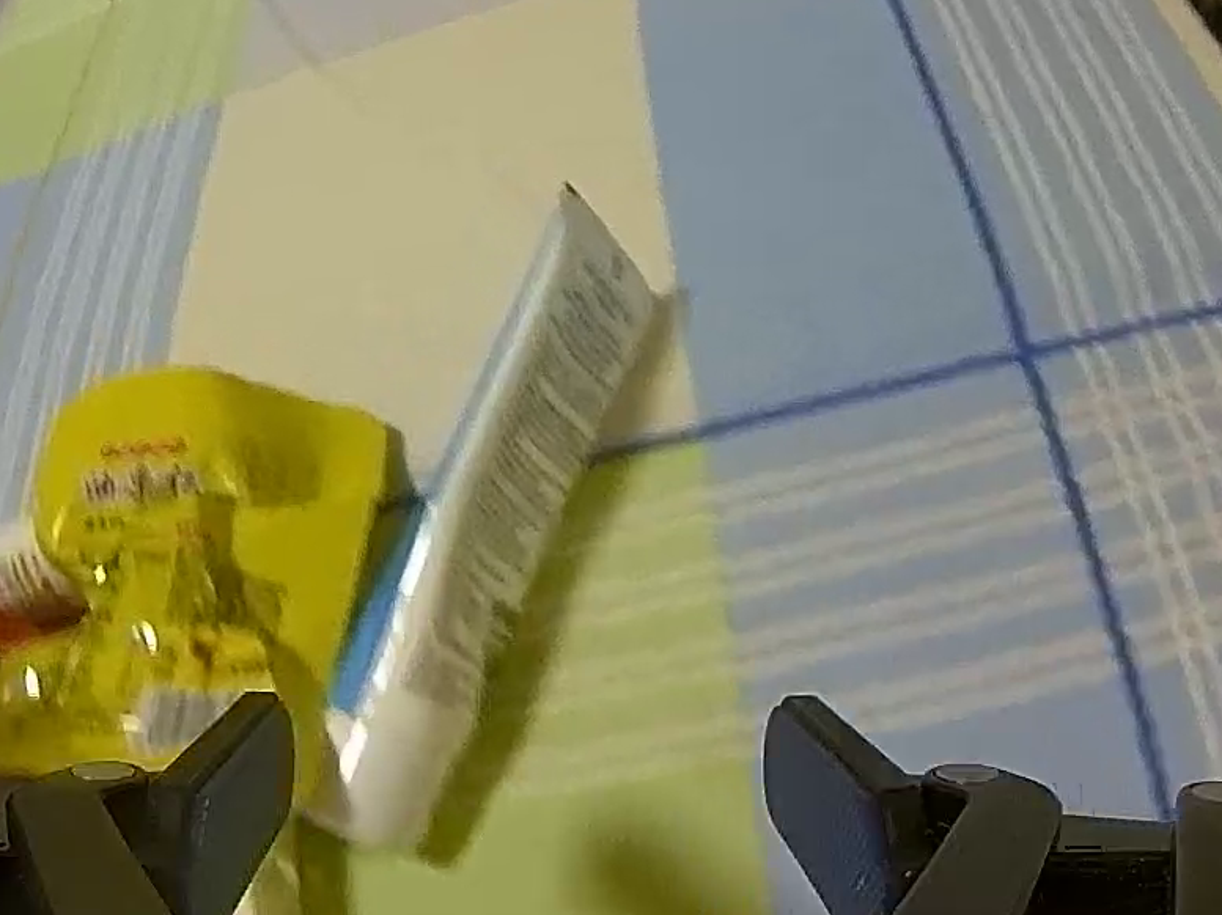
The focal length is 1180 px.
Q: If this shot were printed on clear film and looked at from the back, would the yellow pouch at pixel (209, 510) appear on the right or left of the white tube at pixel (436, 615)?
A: Right.
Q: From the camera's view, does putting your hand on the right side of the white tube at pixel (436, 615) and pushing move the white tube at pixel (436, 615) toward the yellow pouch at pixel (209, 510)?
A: Yes.
